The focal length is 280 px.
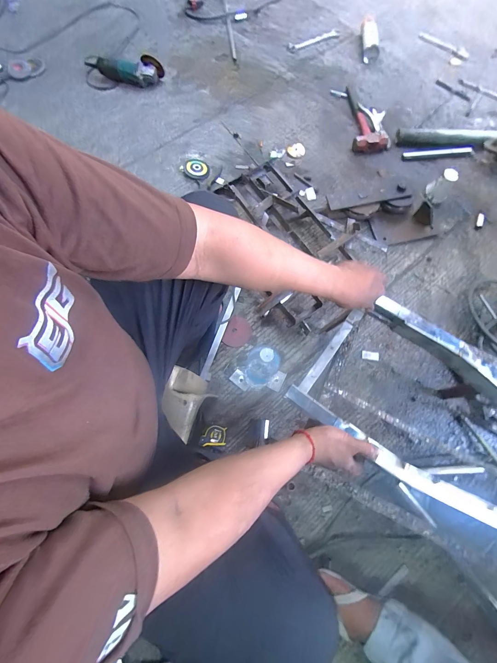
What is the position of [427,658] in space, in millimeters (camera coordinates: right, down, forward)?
(336, 613, 521)

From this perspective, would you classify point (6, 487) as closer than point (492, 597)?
Yes

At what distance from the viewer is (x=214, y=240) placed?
329 millimetres

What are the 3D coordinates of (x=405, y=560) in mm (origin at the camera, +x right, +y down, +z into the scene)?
(392, 571, 694)

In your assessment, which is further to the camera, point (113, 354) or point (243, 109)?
point (243, 109)

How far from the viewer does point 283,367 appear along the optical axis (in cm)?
83.7

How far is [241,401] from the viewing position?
0.810 metres

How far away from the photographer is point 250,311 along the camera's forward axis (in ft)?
2.964

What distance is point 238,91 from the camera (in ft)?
4.047

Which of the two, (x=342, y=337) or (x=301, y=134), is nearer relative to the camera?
(x=342, y=337)

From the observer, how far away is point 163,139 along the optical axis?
111.1 cm

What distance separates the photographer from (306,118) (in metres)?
1.167

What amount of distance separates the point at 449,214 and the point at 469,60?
0.935 m

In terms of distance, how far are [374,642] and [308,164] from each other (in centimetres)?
140.2

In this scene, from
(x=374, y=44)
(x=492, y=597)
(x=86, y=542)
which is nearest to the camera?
(x=86, y=542)

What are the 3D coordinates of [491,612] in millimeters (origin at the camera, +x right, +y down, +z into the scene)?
(570, 658, 651)

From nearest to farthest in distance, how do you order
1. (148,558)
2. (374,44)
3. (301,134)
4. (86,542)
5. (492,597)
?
(86,542)
(148,558)
(492,597)
(301,134)
(374,44)

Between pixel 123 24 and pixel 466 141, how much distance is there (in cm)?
167.0

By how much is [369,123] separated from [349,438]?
1.286 meters

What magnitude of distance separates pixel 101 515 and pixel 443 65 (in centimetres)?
198.6

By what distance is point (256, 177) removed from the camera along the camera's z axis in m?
1.037

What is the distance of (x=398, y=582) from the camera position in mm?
678

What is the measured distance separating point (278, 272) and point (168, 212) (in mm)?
158
